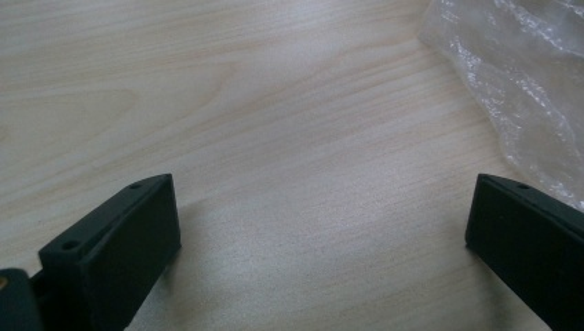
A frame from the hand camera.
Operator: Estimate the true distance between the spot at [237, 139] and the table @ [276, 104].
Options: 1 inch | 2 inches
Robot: 1 inch
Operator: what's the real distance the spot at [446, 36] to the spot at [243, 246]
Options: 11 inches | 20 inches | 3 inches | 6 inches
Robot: 6 inches
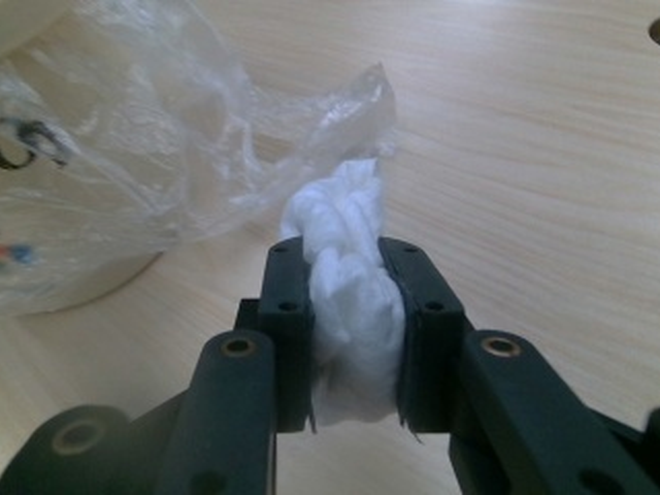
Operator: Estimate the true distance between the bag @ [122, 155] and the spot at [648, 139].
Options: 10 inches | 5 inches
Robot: 10 inches
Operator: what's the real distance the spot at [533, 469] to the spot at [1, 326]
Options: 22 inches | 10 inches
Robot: 10 inches
